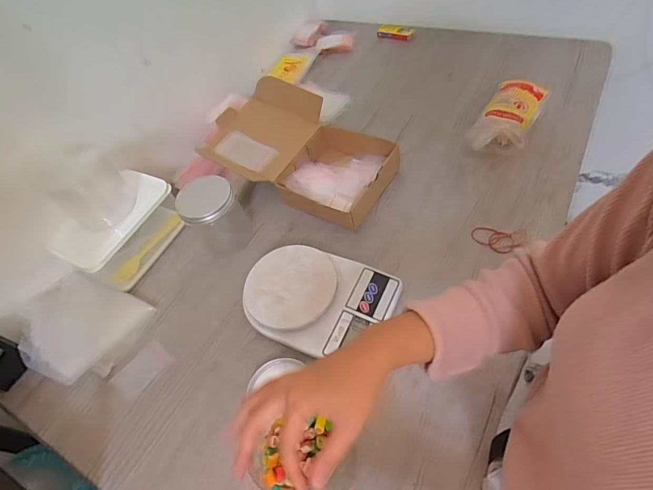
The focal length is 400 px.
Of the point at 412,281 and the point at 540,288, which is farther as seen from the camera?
the point at 412,281

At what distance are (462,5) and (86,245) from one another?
0.888 metres

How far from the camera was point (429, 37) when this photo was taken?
0.952 m

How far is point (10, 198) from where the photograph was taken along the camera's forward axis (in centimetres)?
56.9

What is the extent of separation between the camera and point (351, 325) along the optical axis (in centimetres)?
54.1

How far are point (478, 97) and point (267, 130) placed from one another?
41.8 centimetres

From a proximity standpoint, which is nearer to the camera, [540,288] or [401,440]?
[540,288]

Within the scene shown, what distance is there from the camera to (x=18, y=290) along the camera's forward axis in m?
0.620

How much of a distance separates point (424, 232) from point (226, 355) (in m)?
0.348

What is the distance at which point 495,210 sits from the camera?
0.632 m

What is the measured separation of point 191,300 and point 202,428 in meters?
0.197

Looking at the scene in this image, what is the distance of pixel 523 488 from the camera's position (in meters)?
0.310

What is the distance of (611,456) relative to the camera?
21.7 centimetres

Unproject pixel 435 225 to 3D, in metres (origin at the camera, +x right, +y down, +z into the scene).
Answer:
(0.170, -0.030, 0.634)

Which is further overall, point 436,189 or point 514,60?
point 514,60

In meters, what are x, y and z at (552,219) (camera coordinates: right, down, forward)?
(0.336, -0.038, 0.603)

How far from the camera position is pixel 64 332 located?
606 mm

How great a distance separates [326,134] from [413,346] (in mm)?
487

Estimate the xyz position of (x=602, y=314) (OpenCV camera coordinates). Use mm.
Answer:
(166, 42, 244)

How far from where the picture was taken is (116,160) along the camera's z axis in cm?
69.1

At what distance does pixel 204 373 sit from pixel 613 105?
114.0 centimetres

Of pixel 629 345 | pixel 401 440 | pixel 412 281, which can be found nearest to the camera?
pixel 629 345

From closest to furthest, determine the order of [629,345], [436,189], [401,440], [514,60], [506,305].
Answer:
[629,345], [506,305], [401,440], [436,189], [514,60]
